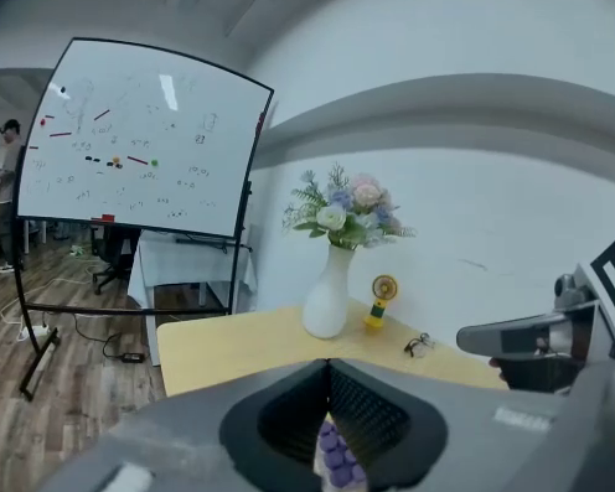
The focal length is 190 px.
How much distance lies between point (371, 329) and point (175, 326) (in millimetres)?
456

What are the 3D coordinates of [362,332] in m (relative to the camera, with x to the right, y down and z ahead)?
(0.137, 0.218, 0.426)

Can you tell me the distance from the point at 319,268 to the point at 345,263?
1.450 feet

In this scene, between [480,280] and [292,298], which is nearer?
[480,280]

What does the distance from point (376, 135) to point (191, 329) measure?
32.79 inches

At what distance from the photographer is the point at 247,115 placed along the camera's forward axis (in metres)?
0.869

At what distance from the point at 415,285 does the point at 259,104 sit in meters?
1.132

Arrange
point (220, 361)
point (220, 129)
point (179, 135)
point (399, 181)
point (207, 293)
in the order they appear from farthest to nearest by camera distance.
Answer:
point (207, 293) > point (220, 129) > point (179, 135) > point (399, 181) > point (220, 361)

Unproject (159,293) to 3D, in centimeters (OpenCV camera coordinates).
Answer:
(-149.2, 44.2, 158.3)

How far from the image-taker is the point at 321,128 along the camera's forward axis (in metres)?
0.845

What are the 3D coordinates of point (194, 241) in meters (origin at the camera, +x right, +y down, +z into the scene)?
(-0.600, -0.034, 0.919)

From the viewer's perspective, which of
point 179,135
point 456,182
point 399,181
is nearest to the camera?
point 456,182

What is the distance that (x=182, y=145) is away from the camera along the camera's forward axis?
29.16 inches

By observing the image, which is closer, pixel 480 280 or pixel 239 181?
pixel 480 280

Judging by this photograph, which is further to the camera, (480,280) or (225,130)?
(225,130)

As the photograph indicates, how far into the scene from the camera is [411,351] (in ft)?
1.154

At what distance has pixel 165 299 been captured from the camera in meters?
1.535

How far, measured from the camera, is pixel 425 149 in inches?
19.99

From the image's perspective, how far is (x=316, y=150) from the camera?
0.888 metres

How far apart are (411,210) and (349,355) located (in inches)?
18.22

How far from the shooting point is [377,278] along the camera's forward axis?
48.7cm

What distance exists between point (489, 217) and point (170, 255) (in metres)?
1.249

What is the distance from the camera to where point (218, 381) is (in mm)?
213
